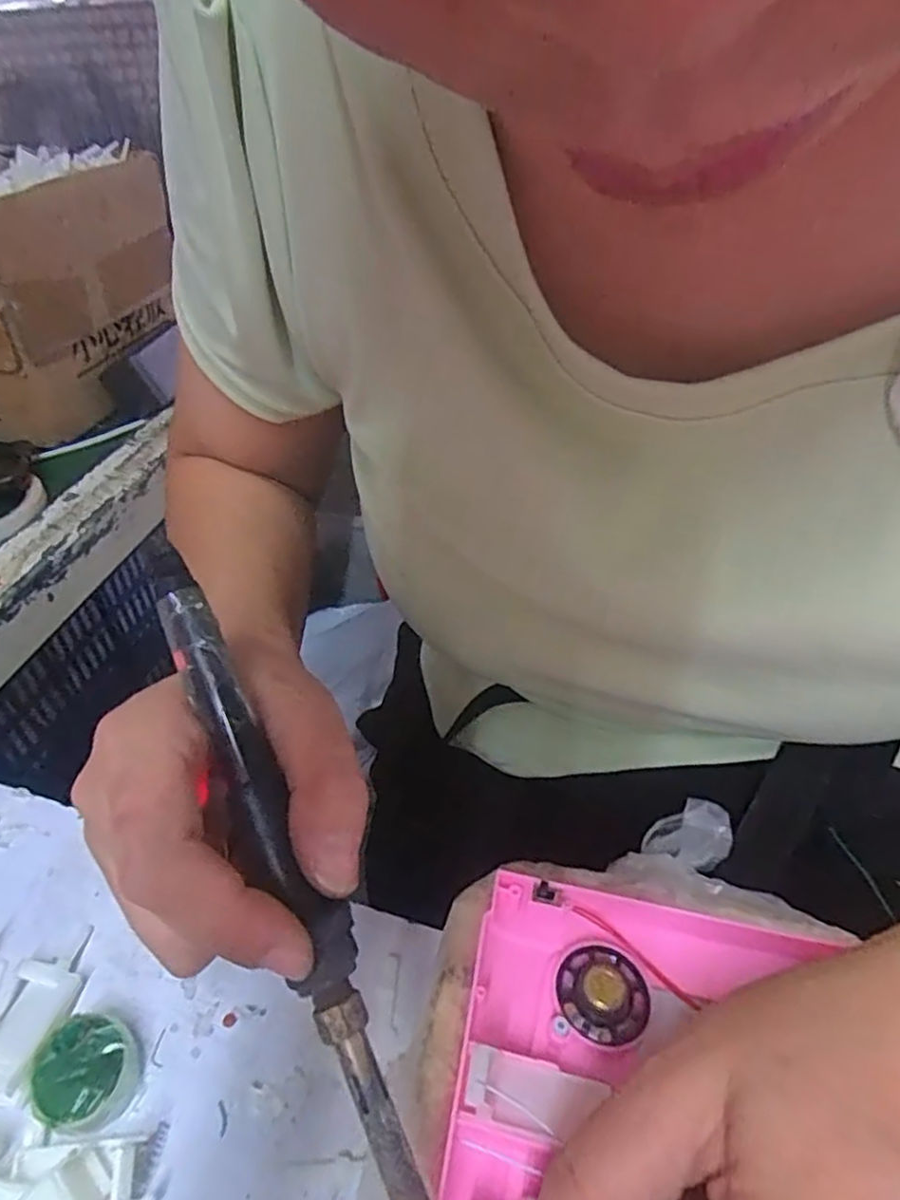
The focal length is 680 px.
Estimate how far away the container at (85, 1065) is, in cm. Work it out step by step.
Edge pixels: (85, 1012), (84, 1132)
Actual size ≈ 4.1 cm
Size in pixels = √((85 - 84)² + (1132 - 1012)²) = 120 px
Depth = focal length · actual size / size in pixels = 680 · 4.1 / 120 = 23.2 cm
